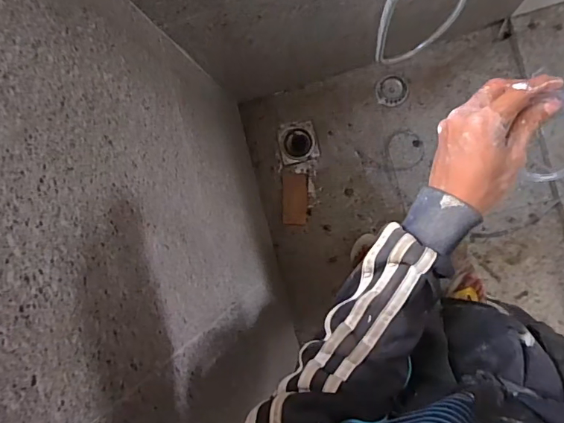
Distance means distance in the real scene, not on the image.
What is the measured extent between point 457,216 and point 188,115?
2.065 feet

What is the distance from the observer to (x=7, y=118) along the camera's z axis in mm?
363

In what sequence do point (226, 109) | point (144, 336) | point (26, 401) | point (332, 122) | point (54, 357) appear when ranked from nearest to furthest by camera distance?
point (26, 401), point (54, 357), point (144, 336), point (226, 109), point (332, 122)

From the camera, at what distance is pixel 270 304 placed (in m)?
1.173

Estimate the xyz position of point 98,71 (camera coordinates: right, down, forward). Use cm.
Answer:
(-22.1, -17.0, 54.4)

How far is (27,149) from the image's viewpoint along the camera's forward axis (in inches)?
14.87

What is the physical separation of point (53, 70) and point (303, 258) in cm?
101.5

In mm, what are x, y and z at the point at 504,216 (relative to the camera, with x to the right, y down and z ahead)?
(637, 14, 1291)

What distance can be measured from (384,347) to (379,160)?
3.414 feet

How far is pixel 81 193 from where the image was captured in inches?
17.24

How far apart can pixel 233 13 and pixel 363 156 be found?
25.70 inches

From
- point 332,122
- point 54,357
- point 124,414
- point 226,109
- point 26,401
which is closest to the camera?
point 26,401

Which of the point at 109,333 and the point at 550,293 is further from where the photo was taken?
the point at 550,293

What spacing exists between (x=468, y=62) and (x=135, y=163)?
1083 mm

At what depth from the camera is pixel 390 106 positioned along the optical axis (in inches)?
52.27

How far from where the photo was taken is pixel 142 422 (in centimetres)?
43.7

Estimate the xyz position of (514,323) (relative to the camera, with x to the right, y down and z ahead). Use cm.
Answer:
(23.2, 11.2, 44.9)

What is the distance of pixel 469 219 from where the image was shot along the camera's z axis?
358 millimetres

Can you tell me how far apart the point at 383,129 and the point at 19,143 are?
3.662 ft

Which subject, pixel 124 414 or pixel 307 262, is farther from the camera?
pixel 307 262

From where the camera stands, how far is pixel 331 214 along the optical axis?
1.367 meters

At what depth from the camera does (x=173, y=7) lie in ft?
2.498
